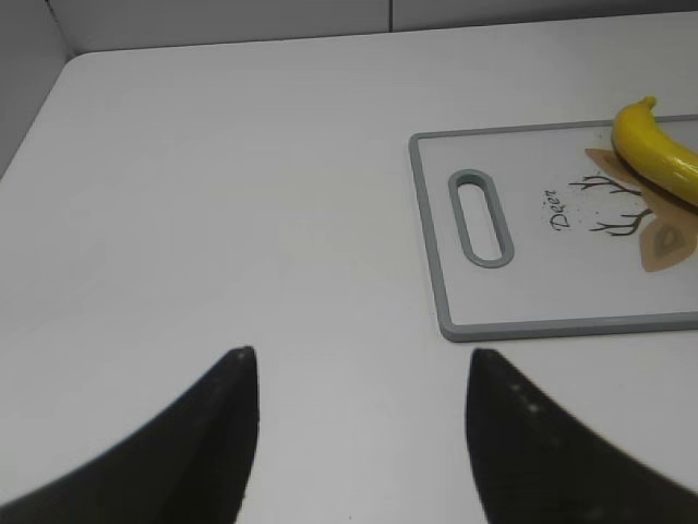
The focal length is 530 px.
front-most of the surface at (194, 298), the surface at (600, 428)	the surface at (600, 428)
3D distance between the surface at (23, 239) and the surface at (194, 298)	17.4cm
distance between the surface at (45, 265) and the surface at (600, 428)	43.3cm
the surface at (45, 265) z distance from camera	44.5cm
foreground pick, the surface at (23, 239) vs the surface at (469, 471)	the surface at (469, 471)
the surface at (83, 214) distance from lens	48.1cm
